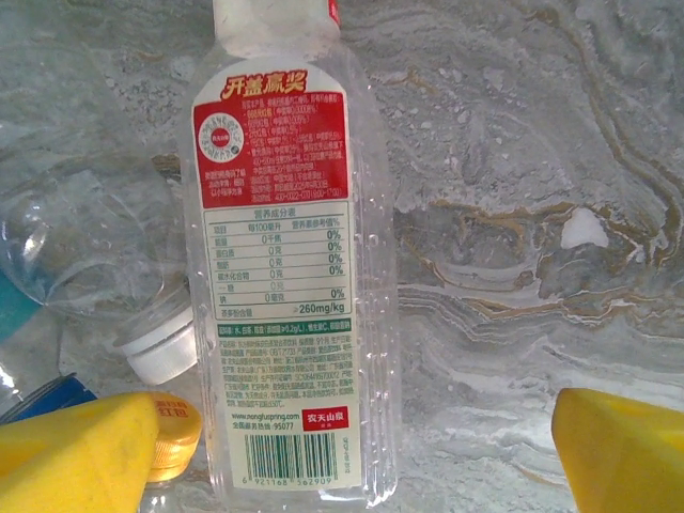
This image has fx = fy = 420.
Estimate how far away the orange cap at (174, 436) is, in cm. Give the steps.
Real span ~ 2.7 cm
Endpoints: (174, 477), (176, 396)
Span in the image = sqrt((176 - 174)**2 + (477 - 396)**2) = 81 px
Depth = focal length * real span / span in the image = 420 * 2.7 / 81 = 14.0 cm
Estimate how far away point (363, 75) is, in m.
0.169
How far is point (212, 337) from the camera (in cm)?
11.8
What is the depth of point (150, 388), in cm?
17.4
